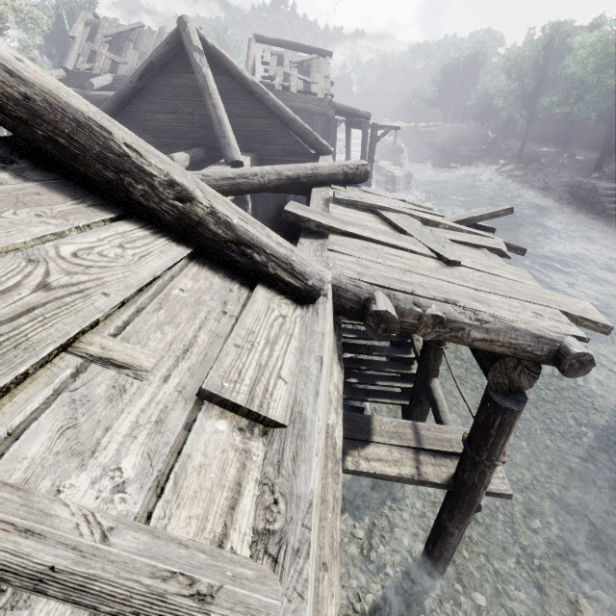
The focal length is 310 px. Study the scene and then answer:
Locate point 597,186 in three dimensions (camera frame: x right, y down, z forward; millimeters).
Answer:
(20718, -8722, 22062)

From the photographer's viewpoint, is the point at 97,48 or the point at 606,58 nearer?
the point at 97,48

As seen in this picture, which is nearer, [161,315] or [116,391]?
[116,391]

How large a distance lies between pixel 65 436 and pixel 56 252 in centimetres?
84

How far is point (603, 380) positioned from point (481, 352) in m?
10.1

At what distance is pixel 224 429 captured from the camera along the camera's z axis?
1313 mm

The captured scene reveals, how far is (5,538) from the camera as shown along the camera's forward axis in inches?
29.5

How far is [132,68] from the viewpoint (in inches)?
660

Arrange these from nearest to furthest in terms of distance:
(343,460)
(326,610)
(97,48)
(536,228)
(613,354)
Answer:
(326,610) → (343,460) → (613,354) → (97,48) → (536,228)

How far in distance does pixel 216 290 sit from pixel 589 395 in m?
12.1

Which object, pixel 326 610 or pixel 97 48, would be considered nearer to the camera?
pixel 326 610

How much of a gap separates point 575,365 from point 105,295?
3693mm

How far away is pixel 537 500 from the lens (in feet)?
22.4

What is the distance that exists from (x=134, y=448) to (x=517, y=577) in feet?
25.6

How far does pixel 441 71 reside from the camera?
48531 millimetres

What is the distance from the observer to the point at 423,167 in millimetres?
41094

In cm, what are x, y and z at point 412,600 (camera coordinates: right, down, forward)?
(177, 496, 523)

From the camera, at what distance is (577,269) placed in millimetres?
16062

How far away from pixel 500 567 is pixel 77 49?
26.8 metres

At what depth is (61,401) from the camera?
3.43 feet

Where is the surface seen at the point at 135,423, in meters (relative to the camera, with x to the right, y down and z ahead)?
(-0.63, 0.42, 1.13)

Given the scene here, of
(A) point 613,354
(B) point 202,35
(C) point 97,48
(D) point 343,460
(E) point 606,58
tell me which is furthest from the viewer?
(E) point 606,58

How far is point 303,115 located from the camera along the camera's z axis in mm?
17453
